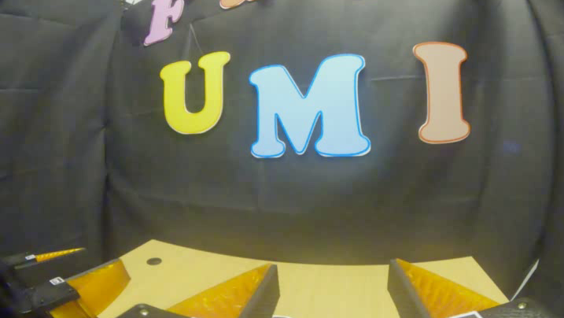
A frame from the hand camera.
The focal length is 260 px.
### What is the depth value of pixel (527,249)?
~17.5 inches

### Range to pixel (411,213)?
~24.5 inches

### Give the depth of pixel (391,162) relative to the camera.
~24.6 inches

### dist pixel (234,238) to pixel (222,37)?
~31.9 inches

